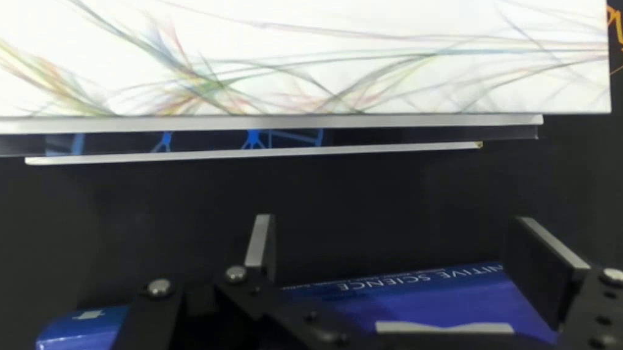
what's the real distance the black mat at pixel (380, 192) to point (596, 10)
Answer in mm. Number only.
123
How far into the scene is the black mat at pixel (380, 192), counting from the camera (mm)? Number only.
241
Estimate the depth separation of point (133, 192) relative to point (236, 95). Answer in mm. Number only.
76
